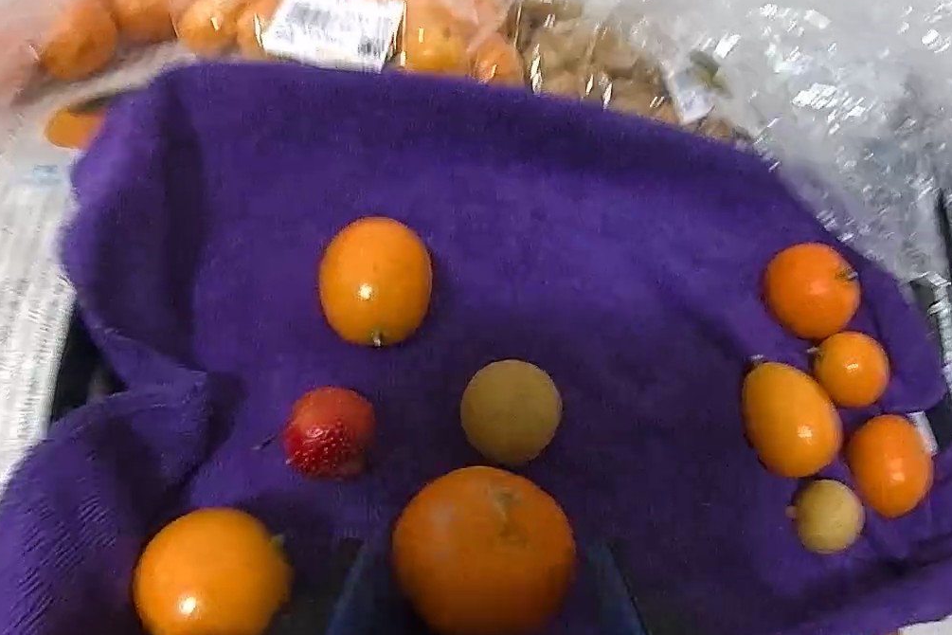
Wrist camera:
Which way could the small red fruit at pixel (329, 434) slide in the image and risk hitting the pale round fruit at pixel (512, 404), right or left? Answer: right
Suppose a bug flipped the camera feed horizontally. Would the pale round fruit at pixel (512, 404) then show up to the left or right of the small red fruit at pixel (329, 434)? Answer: left
